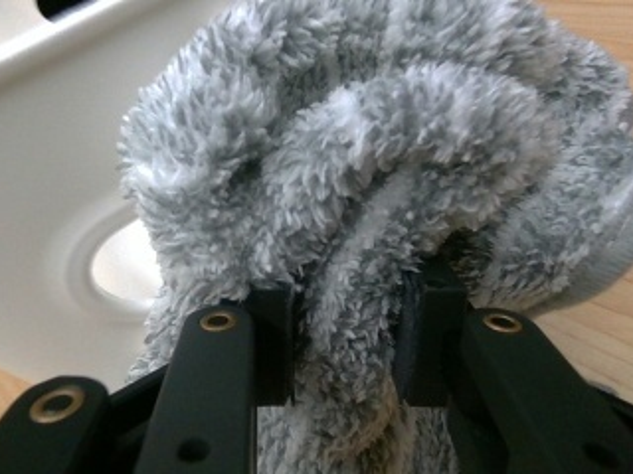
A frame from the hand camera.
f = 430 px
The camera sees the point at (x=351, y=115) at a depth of 7 centimetres.
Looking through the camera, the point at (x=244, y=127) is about 8 centimetres away.
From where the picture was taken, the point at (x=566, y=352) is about 16 centimetres away.
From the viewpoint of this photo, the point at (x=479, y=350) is 7 centimetres away.
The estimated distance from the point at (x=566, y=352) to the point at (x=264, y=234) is 13 centimetres.
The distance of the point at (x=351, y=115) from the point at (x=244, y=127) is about 2 centimetres.
